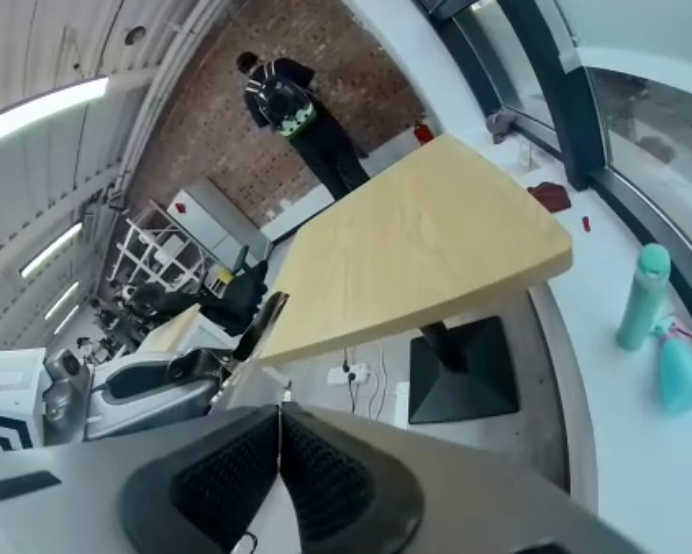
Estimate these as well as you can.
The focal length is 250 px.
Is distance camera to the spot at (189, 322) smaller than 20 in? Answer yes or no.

no

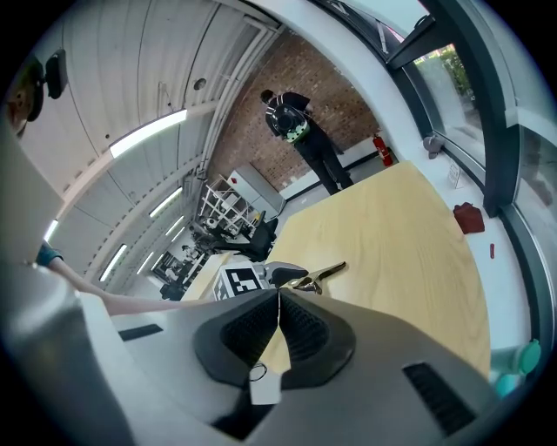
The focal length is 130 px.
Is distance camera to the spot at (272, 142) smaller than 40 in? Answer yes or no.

no

